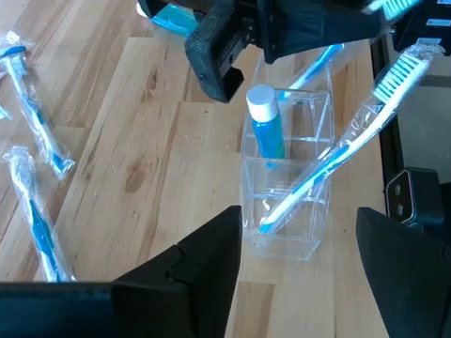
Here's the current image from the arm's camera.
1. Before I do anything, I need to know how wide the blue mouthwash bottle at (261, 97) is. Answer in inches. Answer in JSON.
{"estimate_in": 0.9}
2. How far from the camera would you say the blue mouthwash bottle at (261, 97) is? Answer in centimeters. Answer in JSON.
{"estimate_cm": 23.2}
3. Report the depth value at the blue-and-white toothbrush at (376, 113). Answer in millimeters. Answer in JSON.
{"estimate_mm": 190}
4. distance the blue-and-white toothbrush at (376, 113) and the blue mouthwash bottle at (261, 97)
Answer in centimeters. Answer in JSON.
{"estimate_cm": 8.7}
